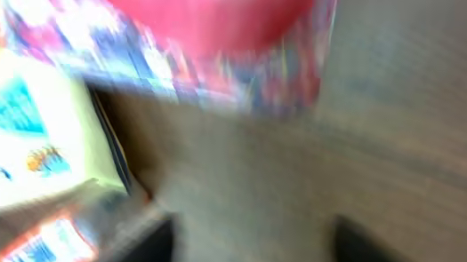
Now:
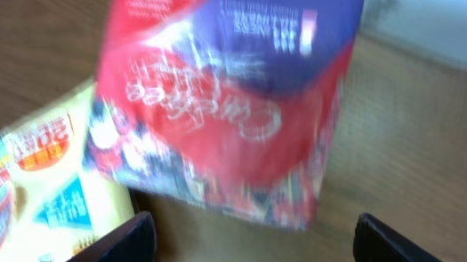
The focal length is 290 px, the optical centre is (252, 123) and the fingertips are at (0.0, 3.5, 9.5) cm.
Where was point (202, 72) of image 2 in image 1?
out of view
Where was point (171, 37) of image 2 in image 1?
out of view
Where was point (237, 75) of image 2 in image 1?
out of view
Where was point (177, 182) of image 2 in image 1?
[135, 63]
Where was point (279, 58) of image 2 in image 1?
out of view
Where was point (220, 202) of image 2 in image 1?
[193, 86]
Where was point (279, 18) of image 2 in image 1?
out of view
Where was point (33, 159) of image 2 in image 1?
out of view
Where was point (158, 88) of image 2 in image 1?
out of view
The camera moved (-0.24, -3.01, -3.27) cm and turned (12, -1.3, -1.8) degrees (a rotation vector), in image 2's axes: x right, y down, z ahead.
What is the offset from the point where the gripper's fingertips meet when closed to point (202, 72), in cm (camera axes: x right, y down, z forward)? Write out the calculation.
Same point in image 1: out of view, so can't triangulate
Depth ≈ 13.1 cm
Right of the camera = (x - centre x) × depth / focal length = (202 - 252) × 13.1 / 290 = -2.3 cm
Down from the camera = (y - centre y) × depth / focal length = (72 - 123) × 13.1 / 290 = -2.3 cm
Offset = (right, down, depth) - fingertips = (-2.3, -2.3, 13.1) - (0.0, 3.5, 9.5) = (-2.3, -5.8, 3.6) cm
Between the fingers? no
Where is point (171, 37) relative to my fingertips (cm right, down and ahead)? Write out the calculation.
Same point in image 1: out of view, so can't triangulate
Depth ≈ 13.3 cm
Right of the camera = (x - centre x) × depth / focal length = (171 - 252) × 13.3 / 290 = -3.7 cm
Down from the camera = (y - centre y) × depth / focal length = (37 - 123) × 13.3 / 290 = -3.9 cm
Offset = (right, down, depth) - fingertips = (-3.7, -3.9, 13.3) - (0.0, 3.5, 9.5) = (-3.7, -7.4, 3.8) cm
Between the fingers? no
